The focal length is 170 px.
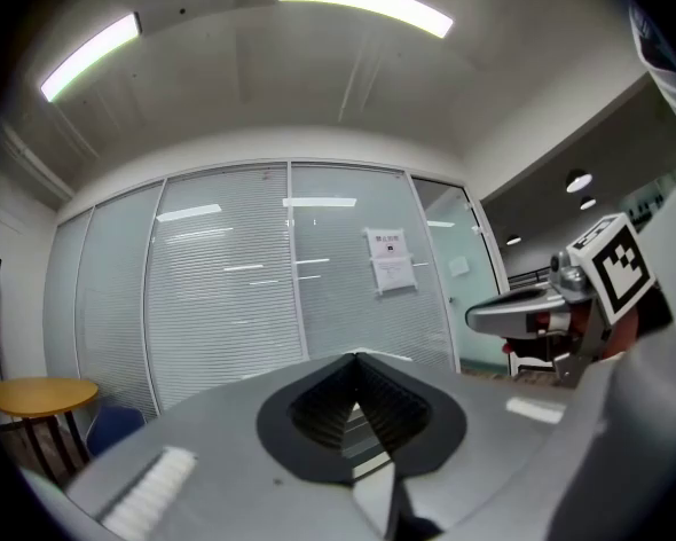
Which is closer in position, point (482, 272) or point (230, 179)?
point (230, 179)

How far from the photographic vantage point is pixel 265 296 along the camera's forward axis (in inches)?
38.18

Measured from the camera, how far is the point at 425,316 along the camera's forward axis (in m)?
1.131

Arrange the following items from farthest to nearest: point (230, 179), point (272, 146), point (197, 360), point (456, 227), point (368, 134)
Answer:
point (456, 227)
point (368, 134)
point (272, 146)
point (230, 179)
point (197, 360)

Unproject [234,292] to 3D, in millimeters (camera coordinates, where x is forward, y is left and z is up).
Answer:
(938, 615, -132)

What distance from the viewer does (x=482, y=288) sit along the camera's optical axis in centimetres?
156.8

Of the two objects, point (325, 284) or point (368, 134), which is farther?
point (368, 134)

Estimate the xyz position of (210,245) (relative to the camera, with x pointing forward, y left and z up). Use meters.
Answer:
(0.973, 0.826, 0.159)

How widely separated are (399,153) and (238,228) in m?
1.660

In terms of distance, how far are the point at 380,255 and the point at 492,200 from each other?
5.840 ft

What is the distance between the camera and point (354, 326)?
3.366ft

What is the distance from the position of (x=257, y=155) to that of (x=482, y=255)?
2.422m

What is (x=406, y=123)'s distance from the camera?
1.712m

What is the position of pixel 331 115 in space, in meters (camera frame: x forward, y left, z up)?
(1.488, 0.085, 1.676)

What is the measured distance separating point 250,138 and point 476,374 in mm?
3468

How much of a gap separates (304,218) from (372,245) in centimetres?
51.0

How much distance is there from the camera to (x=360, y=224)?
47.70 inches

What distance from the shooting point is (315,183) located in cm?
123.0

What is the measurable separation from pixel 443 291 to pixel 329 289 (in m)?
0.893

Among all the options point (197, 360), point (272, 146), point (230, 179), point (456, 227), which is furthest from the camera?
point (456, 227)

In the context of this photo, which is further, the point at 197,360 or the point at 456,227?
the point at 456,227

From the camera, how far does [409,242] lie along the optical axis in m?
1.259

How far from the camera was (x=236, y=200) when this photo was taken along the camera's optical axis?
1.084m
